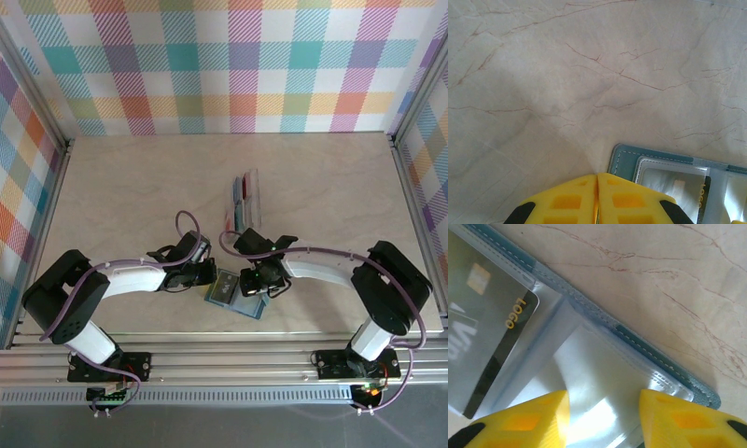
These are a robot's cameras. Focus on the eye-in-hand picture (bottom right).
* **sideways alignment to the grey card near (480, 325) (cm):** left 5.6
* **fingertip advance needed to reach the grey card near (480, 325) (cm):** 1.4
